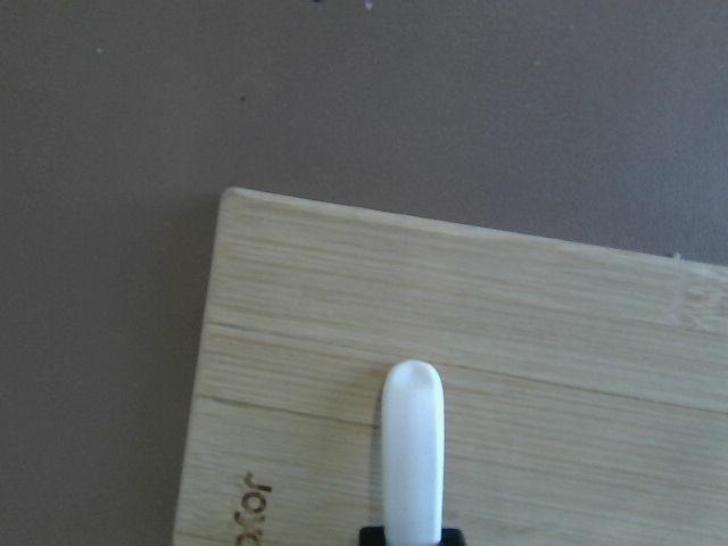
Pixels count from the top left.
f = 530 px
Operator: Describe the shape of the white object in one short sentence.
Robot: It is long and narrow with a rounded end.
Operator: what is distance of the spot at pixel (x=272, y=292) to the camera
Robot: The depth is 6.2 in.
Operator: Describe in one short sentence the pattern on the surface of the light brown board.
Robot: It has straight wood grain running along it in bands.
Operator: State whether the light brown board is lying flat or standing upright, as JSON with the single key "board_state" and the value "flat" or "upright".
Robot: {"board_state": "flat"}
